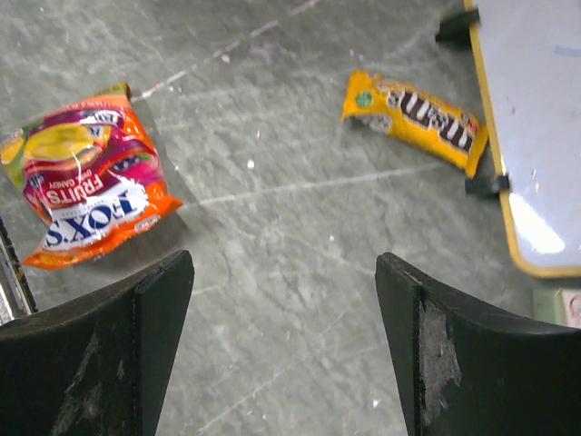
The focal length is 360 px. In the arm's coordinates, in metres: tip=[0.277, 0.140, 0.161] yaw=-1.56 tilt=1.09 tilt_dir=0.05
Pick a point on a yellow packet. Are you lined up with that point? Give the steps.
Yellow packet: pixel (396, 109)
Where the gripper would land if lowered vertically: (304, 273)
Error right in the picture: about 0.076 m
Error up in the picture: about 0.131 m
Picture right, in the arm's axes = (cos(yaw), sin(yaw)) = (cos(-1.56), sin(-1.56)) = (0.011, -1.000)
Picture up, in the arm's axes = (-sin(yaw), cos(yaw)) = (1.000, 0.011)
Move = error right * picture right + error up * picture up = 0.076 * (0.011, -1.000) + 0.131 * (1.000, 0.011) = (0.132, -0.075) m
Target = tip + move = (0.277, 0.140) + (0.132, -0.075) = (0.409, 0.065) m
Distance to move = sqrt(0.132^2 + (-0.075)^2) = 0.152 m
Lined up (within 0.02 m)? 0.152 >= 0.02, so no
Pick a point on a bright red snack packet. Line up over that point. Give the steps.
Bright red snack packet: pixel (83, 163)
Where the gripper would land if lowered vertically: (304, 273)
Error right in the picture: about -0.181 m
Error up in the picture: about 0.087 m
Picture right, in the arm's axes = (cos(yaw), sin(yaw)) = (cos(-1.56), sin(-1.56)) = (0.011, -1.000)
Picture up, in the arm's axes = (-sin(yaw), cos(yaw)) = (1.000, 0.011)
Move = error right * picture right + error up * picture up = -0.181 * (0.011, -1.000) + 0.087 * (1.000, 0.011) = (0.085, 0.182) m
Target = tip + move = (0.277, 0.140) + (0.085, 0.182) = (0.362, 0.322) m
Distance to move = sqrt(0.085^2 + 0.182^2) = 0.201 m
Lined up to begin with (within 0.02 m)? 0.201 >= 0.02, so no
